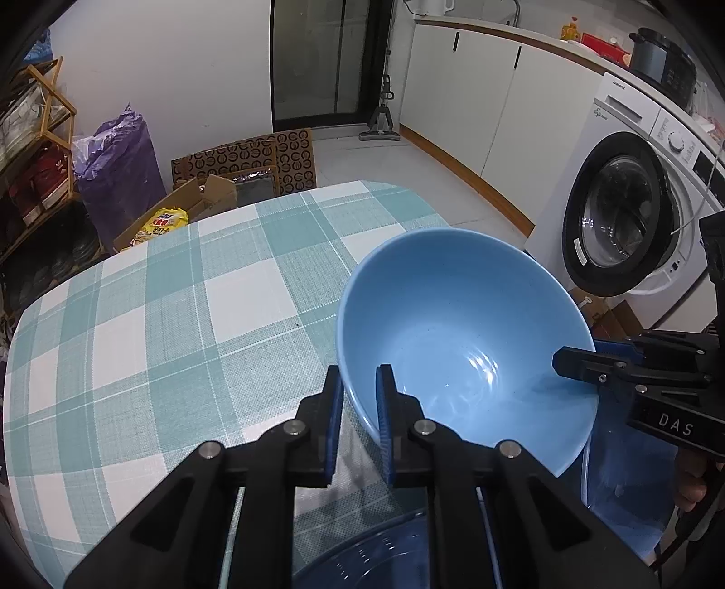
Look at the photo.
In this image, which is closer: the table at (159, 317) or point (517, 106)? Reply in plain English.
From the camera's viewpoint, the closer of the table at (159, 317) and point (517, 106) is the table at (159, 317).
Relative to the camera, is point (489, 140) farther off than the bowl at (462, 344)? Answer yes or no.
Yes.
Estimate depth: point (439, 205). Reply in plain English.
Measured from the camera, point (439, 205) is 45.8 in away.
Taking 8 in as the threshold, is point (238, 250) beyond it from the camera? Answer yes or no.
Yes.
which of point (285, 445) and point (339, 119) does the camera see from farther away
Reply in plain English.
When point (285, 445) and point (339, 119) are compared by camera distance, the farther is point (339, 119).
